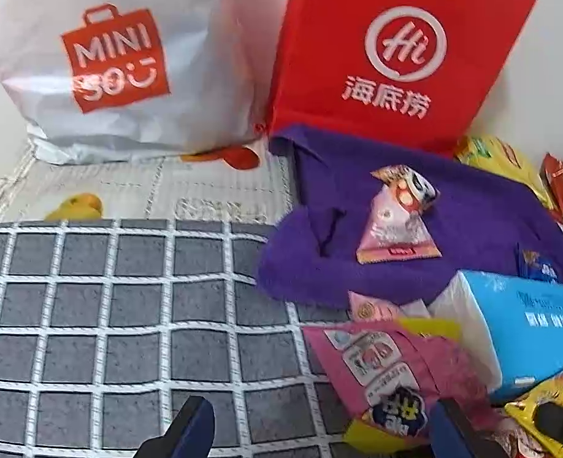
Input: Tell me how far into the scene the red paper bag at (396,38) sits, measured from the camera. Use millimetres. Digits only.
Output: 335
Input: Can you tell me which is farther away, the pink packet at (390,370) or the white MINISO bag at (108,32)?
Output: white MINISO bag
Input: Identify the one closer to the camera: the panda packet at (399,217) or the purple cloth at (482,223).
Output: panda packet
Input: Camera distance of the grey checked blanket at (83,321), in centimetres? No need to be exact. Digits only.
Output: 21
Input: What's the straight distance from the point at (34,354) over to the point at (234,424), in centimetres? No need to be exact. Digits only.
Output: 13
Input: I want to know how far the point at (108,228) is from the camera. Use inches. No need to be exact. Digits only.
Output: 10
